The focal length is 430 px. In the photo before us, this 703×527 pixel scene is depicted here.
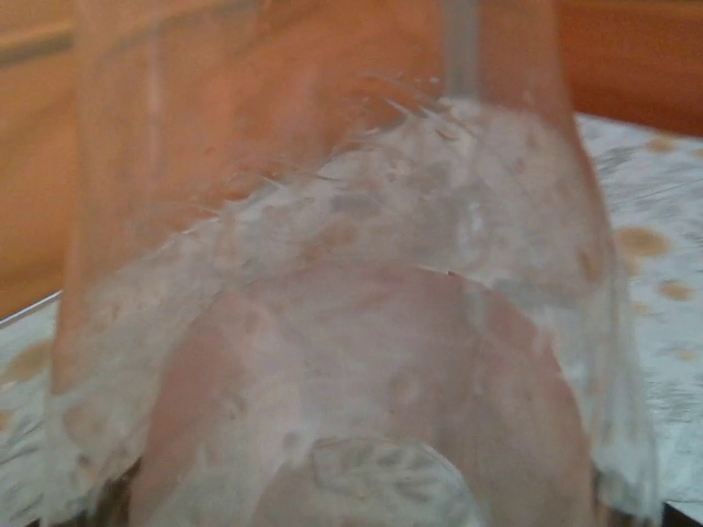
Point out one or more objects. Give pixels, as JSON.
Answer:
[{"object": "red label", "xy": [363, 331]}]

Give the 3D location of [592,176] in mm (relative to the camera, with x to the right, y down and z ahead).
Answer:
(239, -86, 422)

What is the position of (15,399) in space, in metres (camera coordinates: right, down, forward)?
(-0.235, 0.096, 0.297)

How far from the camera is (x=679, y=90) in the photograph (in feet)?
1.57

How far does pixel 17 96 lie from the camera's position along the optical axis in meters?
0.34

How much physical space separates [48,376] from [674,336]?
430mm

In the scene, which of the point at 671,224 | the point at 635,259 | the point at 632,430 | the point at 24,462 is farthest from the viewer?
the point at 671,224

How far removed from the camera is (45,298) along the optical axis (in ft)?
1.34

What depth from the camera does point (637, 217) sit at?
36.5cm

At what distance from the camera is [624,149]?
0.45 meters

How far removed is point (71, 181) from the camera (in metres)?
0.39

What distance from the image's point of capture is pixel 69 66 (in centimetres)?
35.7

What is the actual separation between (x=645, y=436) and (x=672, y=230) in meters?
0.20

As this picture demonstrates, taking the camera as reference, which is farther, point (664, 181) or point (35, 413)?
point (664, 181)

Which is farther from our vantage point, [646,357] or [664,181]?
[664,181]

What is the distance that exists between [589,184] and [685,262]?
0.405 ft

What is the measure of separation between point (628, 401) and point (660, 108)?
420 millimetres

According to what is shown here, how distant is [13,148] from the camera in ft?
1.16
